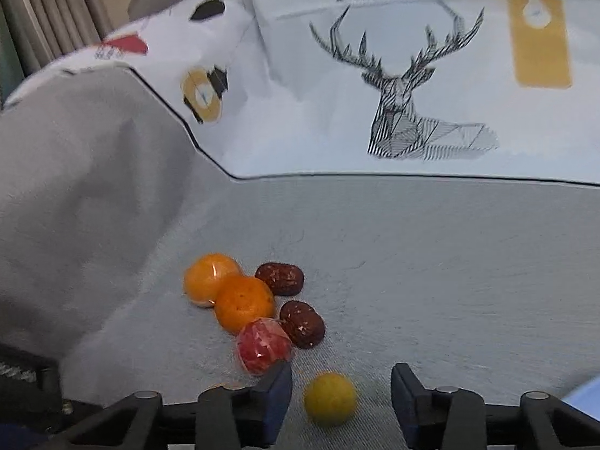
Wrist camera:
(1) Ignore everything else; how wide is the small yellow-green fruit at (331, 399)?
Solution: About 28 mm
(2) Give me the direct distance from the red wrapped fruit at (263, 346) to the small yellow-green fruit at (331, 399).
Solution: About 49 mm
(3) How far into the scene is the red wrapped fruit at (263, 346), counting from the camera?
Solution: About 218 mm
